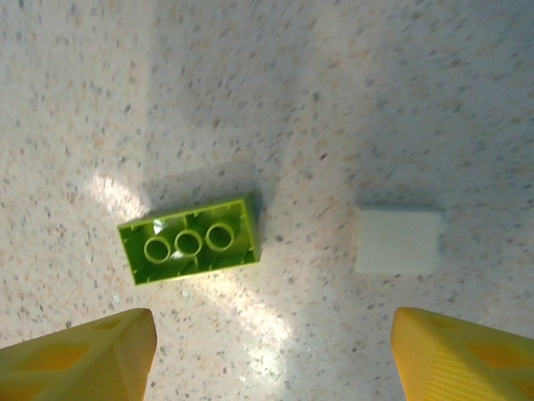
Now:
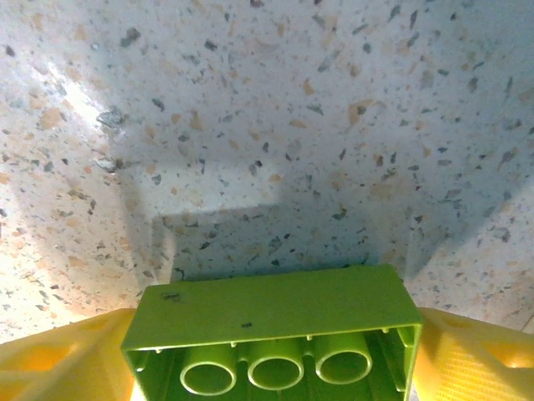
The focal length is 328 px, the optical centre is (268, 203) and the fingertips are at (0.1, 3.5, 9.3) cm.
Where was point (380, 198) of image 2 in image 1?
[238, 161]
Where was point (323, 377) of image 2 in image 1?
[210, 245]
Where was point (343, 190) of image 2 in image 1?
[219, 159]
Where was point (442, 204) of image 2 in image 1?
[268, 162]
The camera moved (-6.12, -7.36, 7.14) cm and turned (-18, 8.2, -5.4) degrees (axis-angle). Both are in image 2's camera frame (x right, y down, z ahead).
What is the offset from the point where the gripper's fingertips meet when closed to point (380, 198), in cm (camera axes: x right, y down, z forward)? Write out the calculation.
In image 1: (238, 161)
Lens distortion: small
With the camera's turn undone = (238, 161) rotated by (18, -8.2, 5.4) degrees = (194, 40)
Parallax in x = 194 − 380 = -186 px
Pixels from centre = 194 − 268 = -74 px
Depth = (focal length × move right − pixels from centre × move ahead) ÷ parallax = (328 × (-6.12) − (-74) × 7.14) ÷ (-186) = (-2007.36 − (-528.36)) ÷ (-186) = -1479 ÷ (-186) = 8.0 cm
Right of the camera = (x − centre x) × depth ÷ focal length = (380 − 268) × 8.0 ÷ 328 = 2.7 cm
Down from the camera = (y − centre y) × depth ÷ focal length = (198 − 203) × 8.0 ÷ 328 = -0.1 cm
Offset = (right, down, depth) − fingertips = (2.7, -0.1, 8.0) − (0.1, 3.5, 9.3) = (2.6, -3.6, -1.3) cm
Would closing now pinch that exact spot? no
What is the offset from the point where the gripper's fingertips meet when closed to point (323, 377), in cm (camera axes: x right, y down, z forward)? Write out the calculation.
In image 1: (210, 245)
Lens distortion: small
With the camera's turn undone = (210, 245) rotated by (18, -8.2, 5.4) degrees = (160, 132)
Parallax in y = 132 − 377 = -245 px
Pixels from centre = 132 − 203 = -71 px
Depth = (focal length × move down − pixels from centre × move ahead) ÷ parallax = (328 × (-7.36) − (-71) × 7.14) ÷ (-245) = (-2414.08 − (-506.94)) ÷ (-245) = -1907.14 ÷ (-245) = 7.8 cm
Right of the camera = (x − centre x) × depth ÷ focal length = (323 − 268) × 7.8 ÷ 328 = 1.3 cm
Down from the camera = (y − centre y) × depth ÷ focal length = (377 − 203) × 7.8 ÷ 328 = 4.1 cm
Offset = (right, down, depth) − fingertips = (1.3, 4.1, 7.8) − (0.1, 3.5, 9.3) = (1.2, 0.6, -1.5) cm
Would closing now pinch that exact spot? yes
